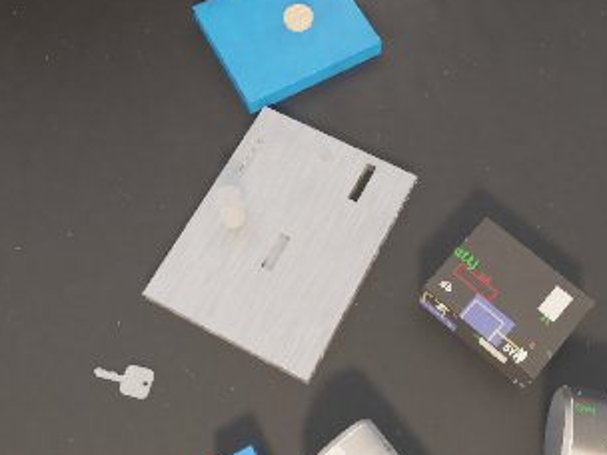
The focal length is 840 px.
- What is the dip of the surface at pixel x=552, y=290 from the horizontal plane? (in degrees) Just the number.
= 0
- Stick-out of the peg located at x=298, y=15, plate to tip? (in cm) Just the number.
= 0.6
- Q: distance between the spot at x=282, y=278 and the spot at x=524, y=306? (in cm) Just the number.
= 19.8
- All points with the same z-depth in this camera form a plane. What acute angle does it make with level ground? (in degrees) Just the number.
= 22
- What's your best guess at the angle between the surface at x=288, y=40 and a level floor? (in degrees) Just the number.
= 2
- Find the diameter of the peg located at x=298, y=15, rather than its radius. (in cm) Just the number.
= 2.7
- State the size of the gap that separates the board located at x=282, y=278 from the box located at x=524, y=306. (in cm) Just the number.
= 5.0
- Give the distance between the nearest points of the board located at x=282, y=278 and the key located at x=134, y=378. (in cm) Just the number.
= 4.9
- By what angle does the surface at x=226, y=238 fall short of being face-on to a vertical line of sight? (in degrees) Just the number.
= 1
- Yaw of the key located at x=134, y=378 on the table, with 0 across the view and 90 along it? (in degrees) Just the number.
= 15
